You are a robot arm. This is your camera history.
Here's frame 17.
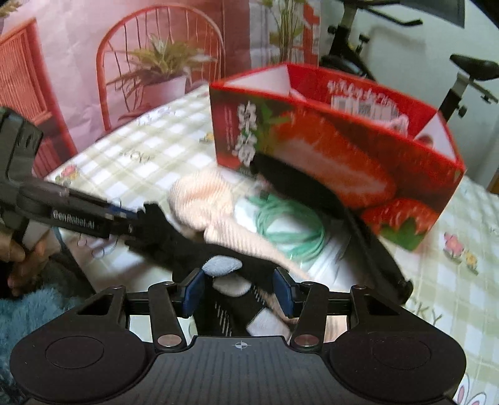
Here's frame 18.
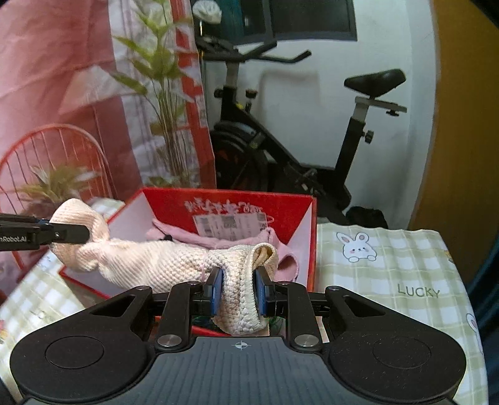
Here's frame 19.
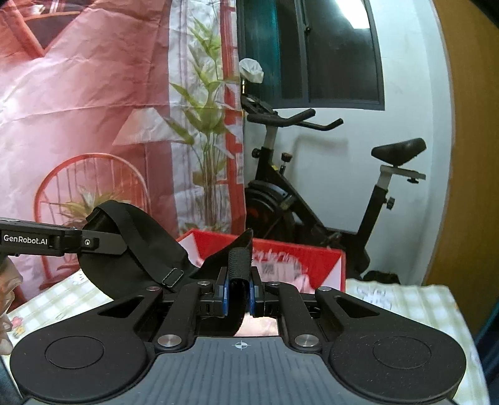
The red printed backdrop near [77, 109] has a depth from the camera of 51.4 cm.
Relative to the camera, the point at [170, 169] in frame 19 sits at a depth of 83.5 cm.
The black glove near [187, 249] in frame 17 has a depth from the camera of 21.6 cm.
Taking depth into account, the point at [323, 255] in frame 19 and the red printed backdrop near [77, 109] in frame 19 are 74.7 cm apart.
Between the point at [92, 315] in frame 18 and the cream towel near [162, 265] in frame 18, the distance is 8.0 cm.
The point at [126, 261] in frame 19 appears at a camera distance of 17.4 cm.
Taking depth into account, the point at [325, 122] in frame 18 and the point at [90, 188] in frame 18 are 110.5 cm apart.
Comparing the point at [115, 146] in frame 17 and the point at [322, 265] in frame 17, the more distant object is the point at [115, 146] in frame 17.
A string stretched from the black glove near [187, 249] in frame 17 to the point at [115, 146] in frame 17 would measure 35.9 cm.
